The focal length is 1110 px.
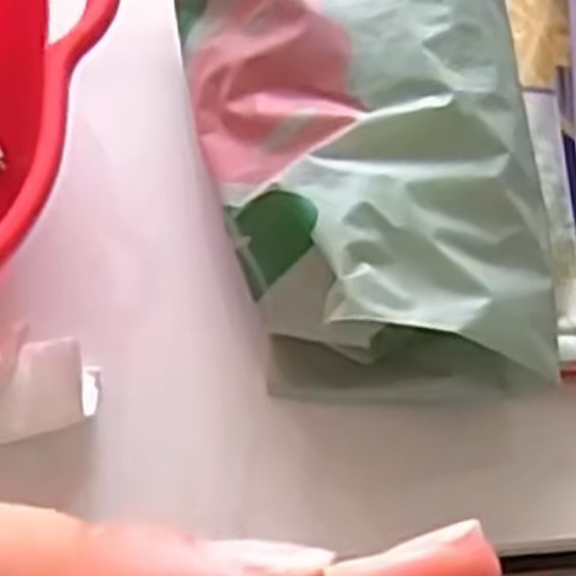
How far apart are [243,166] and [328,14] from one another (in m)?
0.05

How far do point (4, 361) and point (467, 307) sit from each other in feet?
0.42

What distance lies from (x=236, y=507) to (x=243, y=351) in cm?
4.9

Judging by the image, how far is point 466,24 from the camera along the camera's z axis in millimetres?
320

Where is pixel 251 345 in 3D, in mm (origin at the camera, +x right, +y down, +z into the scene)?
(-11, 18, 348)

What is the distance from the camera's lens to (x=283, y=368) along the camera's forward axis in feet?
1.12

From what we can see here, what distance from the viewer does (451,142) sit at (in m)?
0.30

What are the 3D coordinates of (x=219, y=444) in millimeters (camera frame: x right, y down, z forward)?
(-21, 47, 335)

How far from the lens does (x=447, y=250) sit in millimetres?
290

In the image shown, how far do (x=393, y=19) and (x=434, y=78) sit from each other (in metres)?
0.03

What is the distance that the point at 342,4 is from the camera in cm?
32.5

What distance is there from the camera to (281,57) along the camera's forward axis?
33.4cm

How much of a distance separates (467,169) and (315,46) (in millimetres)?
61

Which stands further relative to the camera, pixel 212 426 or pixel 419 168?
pixel 212 426

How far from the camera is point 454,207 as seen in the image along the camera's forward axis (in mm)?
298

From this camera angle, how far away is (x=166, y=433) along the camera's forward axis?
0.34 m

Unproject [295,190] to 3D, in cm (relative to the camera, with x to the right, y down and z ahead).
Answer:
(0.2, -2.6, 29.6)

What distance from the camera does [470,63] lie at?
314mm

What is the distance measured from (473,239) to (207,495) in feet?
0.36

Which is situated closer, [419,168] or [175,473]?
[419,168]
